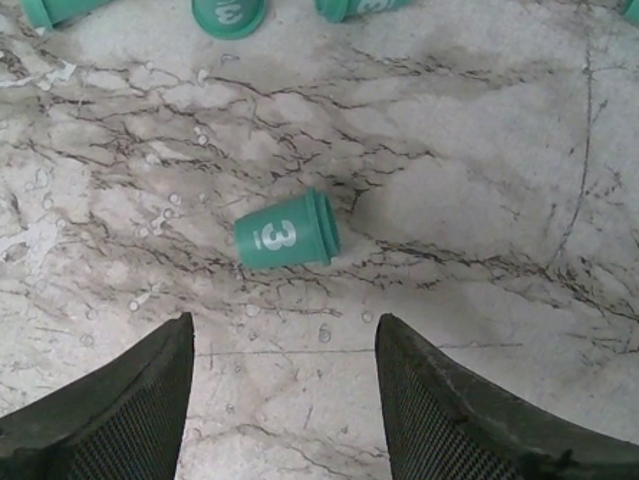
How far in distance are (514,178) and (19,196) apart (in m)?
0.245

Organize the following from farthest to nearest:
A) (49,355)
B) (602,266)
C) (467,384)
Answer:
(602,266) > (49,355) > (467,384)

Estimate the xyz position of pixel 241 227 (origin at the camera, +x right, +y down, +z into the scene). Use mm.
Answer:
(-35, -5, 251)

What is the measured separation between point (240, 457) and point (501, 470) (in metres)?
0.220

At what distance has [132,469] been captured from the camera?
95 mm

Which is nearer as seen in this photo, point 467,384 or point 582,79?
point 467,384

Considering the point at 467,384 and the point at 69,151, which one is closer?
the point at 467,384

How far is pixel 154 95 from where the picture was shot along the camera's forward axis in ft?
0.924

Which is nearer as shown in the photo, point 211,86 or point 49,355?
point 49,355

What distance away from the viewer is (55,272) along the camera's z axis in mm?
266

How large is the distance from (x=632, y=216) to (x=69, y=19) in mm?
300

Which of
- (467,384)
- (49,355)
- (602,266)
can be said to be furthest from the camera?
(602,266)

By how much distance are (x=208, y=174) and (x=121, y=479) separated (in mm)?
203

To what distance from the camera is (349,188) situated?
0.919 feet

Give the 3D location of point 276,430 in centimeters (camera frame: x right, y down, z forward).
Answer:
(-2.0, 9.0, 26.2)

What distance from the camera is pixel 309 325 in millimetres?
270

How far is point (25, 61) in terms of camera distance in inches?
11.05

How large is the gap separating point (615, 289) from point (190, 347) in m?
0.221

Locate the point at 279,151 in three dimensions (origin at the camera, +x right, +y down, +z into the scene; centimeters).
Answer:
(-2.0, -4.3, 28.1)

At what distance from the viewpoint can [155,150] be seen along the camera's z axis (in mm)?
278

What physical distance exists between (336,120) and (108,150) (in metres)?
0.114

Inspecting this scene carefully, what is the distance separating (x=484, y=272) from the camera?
27.8 centimetres

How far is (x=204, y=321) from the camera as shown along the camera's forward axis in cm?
26.7
